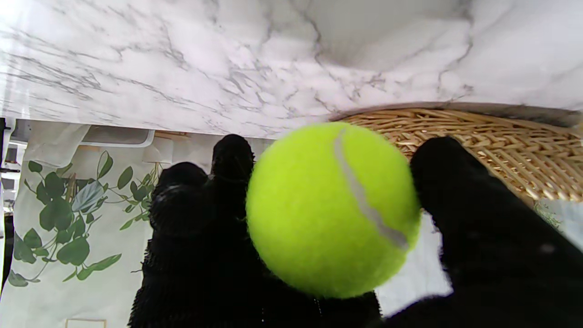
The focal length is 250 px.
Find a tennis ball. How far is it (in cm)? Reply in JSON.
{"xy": [334, 208], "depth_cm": 7.6}
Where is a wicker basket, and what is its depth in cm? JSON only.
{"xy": [529, 151], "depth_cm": 19.8}
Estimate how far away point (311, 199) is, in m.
0.08
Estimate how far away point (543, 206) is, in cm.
87.4
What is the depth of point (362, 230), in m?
0.08
